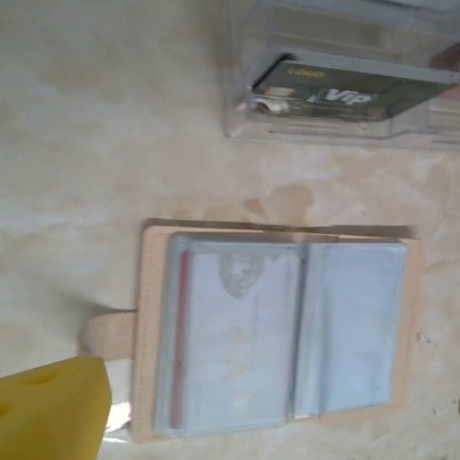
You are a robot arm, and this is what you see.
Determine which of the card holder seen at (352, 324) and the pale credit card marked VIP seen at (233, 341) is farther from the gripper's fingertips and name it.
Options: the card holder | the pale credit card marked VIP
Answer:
the card holder
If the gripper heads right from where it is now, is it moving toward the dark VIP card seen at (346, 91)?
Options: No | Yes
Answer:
Yes
